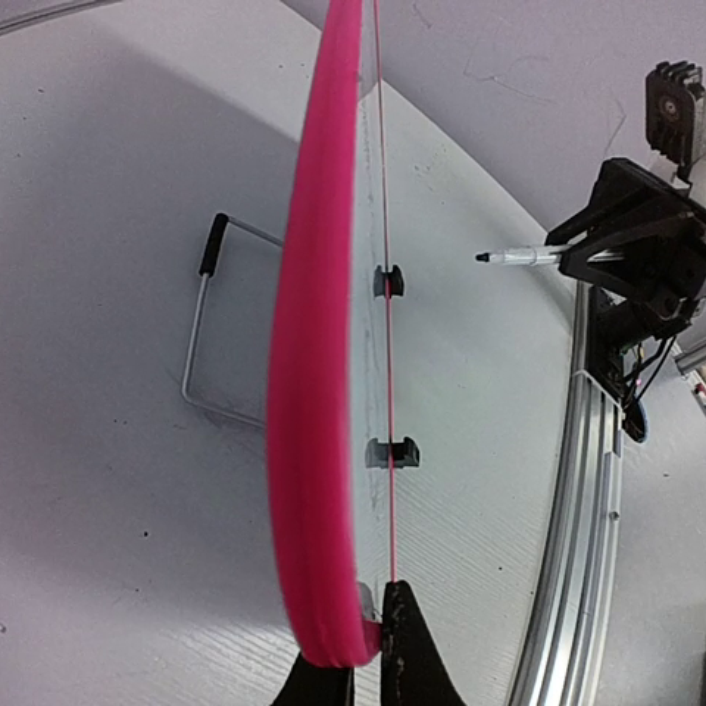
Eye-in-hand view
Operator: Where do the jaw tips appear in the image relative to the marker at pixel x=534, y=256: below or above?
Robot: below
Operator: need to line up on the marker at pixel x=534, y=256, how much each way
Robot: 8 centimetres right; 2 centimetres up
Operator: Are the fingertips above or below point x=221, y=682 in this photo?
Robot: above
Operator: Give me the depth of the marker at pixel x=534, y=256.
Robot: 24 centimetres
